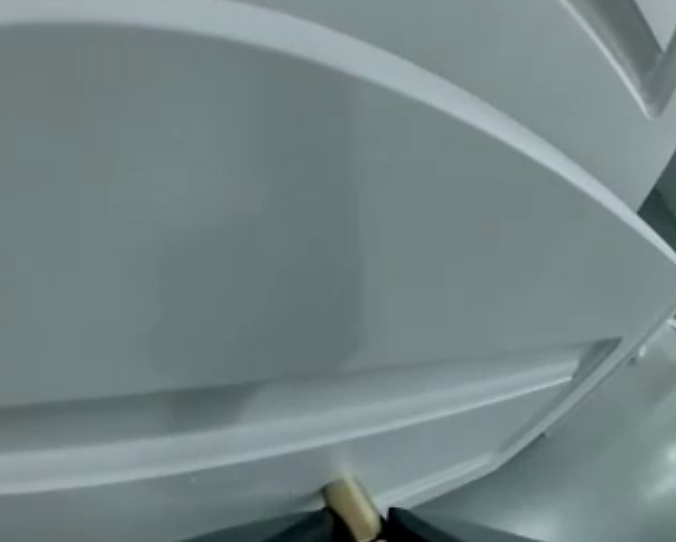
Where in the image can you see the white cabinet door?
(210, 238)

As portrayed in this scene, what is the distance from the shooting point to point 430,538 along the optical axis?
6.2 cm

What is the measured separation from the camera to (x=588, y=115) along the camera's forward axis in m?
0.11

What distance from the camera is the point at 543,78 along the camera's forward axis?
95mm

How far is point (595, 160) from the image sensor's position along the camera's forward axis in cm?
12.6

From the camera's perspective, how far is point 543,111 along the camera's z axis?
10.3 centimetres
